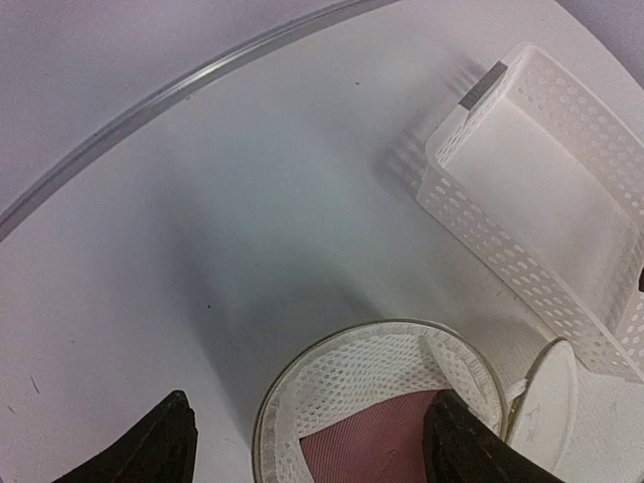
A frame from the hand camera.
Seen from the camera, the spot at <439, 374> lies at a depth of 18 centimeters.
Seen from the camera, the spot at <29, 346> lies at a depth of 28 centimeters.
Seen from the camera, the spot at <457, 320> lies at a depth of 28 centimeters.
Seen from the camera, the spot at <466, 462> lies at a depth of 7 centimeters.
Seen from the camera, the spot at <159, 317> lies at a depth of 29 centimeters.
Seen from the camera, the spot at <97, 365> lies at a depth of 27 centimeters.
